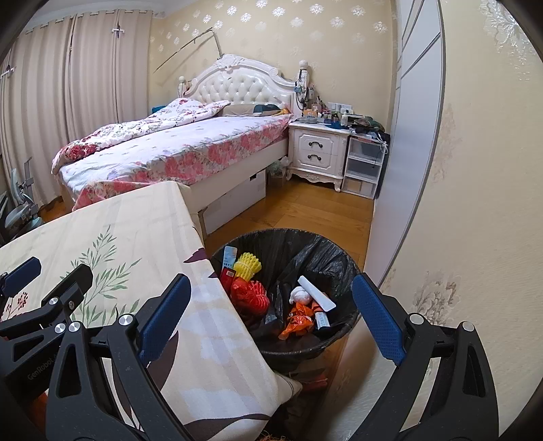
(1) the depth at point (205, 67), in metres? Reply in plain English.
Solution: From where the picture was taken, point (205, 67) is about 2.16 m away.
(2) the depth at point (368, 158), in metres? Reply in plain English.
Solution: From where the picture was taken, point (368, 158) is about 1.61 m away.
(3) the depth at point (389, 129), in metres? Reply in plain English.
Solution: From where the picture was taken, point (389, 129) is about 1.68 m away.
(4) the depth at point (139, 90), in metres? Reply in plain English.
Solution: From where the picture was taken, point (139, 90) is about 2.27 m away.
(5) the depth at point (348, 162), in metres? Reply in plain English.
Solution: From where the picture was taken, point (348, 162) is about 1.71 m away.
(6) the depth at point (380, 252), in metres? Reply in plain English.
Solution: From where the picture was taken, point (380, 252) is about 0.72 m away.
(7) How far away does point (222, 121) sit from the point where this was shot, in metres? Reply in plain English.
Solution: The distance from the camera to point (222, 121) comes out to 1.59 m.
